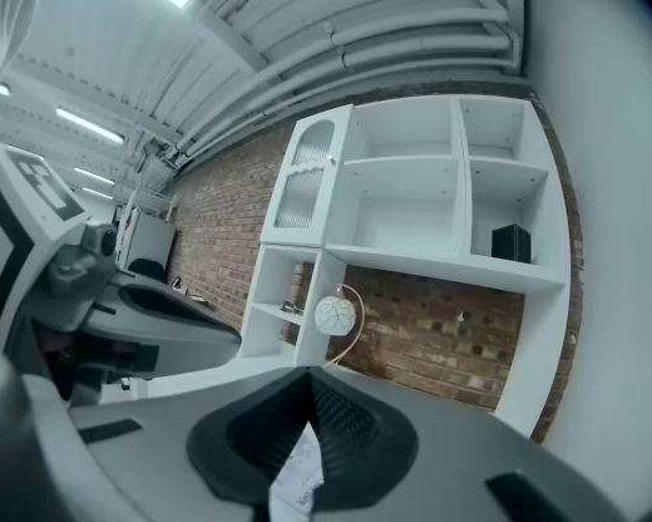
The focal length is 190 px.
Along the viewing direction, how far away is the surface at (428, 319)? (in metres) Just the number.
0.673
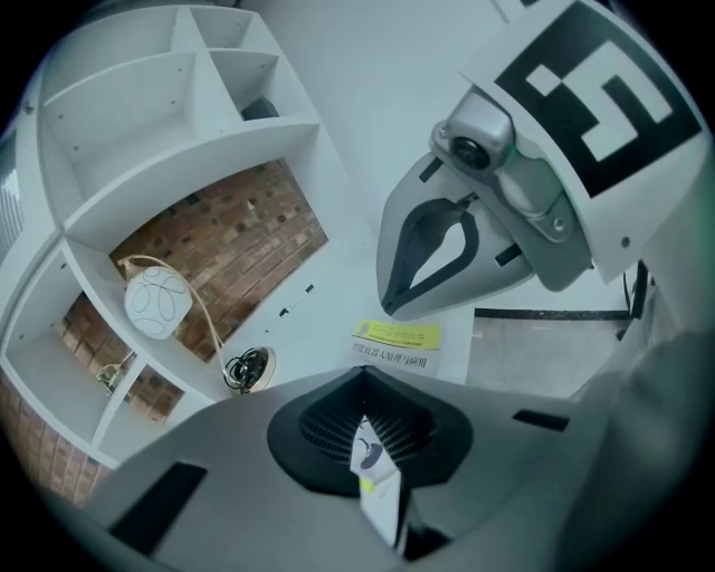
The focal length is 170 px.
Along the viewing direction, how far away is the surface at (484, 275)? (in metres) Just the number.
0.075
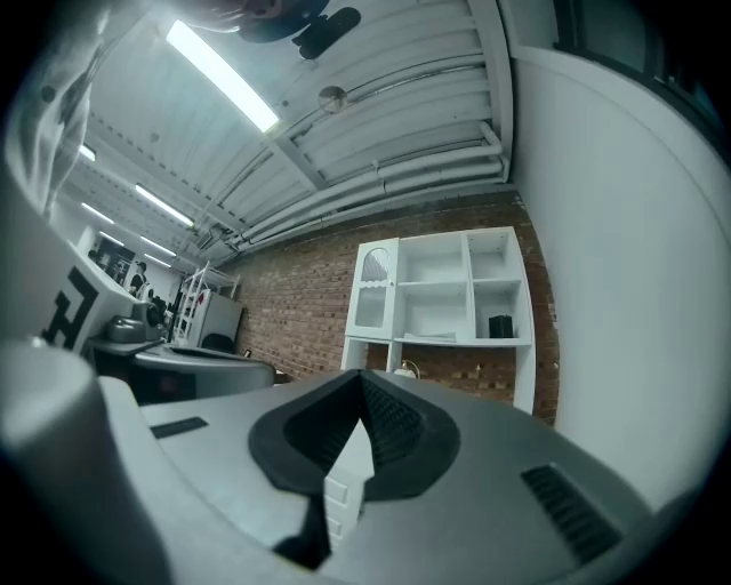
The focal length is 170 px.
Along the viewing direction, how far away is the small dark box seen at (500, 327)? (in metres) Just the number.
0.699
